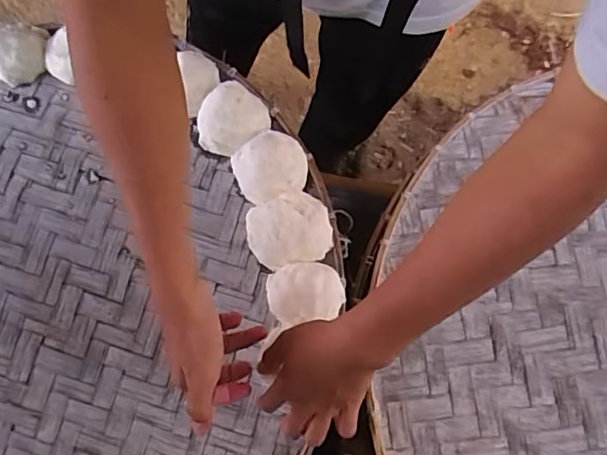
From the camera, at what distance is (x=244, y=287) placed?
65.1 centimetres

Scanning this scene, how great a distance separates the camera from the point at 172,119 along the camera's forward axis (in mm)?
452

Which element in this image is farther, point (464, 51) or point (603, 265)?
point (464, 51)

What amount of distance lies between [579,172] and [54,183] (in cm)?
57.5

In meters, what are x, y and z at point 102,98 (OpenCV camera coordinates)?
(-0.151, -0.097, 0.414)

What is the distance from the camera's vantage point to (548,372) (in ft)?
2.09

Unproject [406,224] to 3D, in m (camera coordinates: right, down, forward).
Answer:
(0.120, -0.003, 0.648)

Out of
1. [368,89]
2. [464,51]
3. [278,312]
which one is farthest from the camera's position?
[464,51]

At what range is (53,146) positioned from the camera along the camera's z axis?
0.68 m

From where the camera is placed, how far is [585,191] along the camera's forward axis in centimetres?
36.2

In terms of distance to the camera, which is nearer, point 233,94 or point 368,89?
point 233,94

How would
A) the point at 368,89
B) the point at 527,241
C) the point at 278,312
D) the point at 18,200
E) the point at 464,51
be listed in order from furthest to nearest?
1. the point at 464,51
2. the point at 368,89
3. the point at 18,200
4. the point at 278,312
5. the point at 527,241

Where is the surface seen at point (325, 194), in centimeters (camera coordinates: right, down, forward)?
(2.5, -3.8, 65.0)

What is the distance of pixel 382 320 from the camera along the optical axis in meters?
0.46

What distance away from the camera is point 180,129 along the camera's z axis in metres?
0.46

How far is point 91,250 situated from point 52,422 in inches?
7.92

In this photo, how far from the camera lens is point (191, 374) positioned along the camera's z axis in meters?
0.49

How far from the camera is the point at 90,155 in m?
0.68

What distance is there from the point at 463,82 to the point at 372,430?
97.1cm

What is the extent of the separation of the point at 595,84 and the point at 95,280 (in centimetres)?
54.8

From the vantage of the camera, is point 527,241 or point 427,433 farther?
point 427,433

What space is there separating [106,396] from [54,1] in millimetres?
1202

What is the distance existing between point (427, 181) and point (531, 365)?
0.24m
